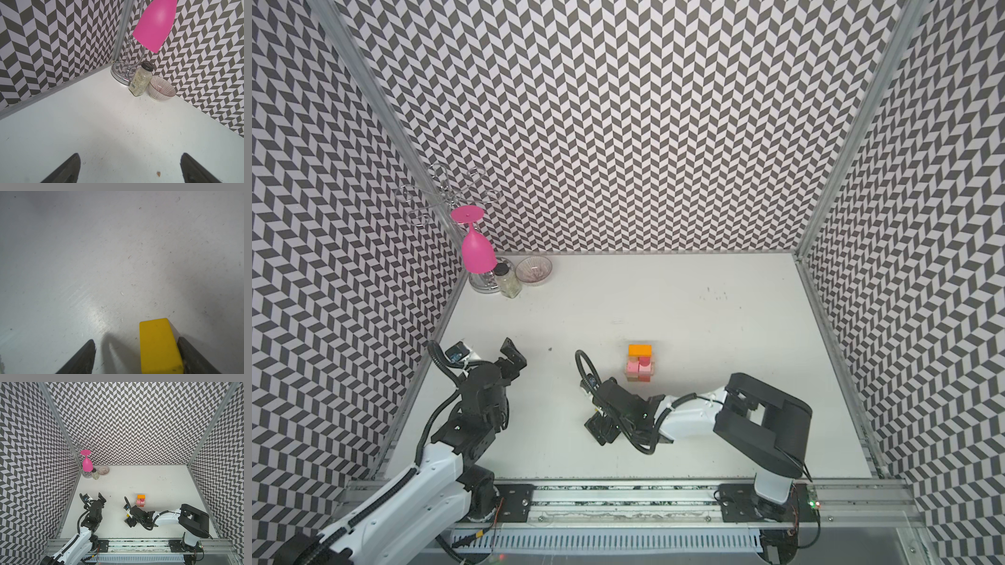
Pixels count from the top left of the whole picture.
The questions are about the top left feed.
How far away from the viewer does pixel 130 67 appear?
1.486 ft

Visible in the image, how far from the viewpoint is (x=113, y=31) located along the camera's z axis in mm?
501

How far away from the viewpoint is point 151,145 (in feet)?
0.858

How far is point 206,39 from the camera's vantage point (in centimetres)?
38.7

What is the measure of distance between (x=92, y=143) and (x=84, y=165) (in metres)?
0.042

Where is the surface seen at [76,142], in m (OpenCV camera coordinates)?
(-0.094, 0.103, 0.215)

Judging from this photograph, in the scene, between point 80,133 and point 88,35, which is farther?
point 88,35

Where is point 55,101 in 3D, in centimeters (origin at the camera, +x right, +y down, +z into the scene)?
(-16.8, 2.6, 27.3)

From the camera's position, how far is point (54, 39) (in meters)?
0.299

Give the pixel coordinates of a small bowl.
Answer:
(161, 90)

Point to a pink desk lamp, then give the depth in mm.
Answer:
(155, 23), 236 mm

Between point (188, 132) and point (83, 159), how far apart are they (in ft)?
1.139

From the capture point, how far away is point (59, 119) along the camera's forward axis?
0.240 meters

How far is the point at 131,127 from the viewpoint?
28.3cm

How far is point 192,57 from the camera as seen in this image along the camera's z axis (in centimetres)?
43.1

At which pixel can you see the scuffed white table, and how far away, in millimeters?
(97, 118), 271 millimeters

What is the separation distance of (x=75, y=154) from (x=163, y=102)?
396 millimetres

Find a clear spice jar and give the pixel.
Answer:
[140,80]

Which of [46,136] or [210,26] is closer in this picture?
[46,136]

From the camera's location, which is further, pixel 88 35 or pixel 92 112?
pixel 88 35

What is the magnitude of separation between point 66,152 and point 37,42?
0.250 metres
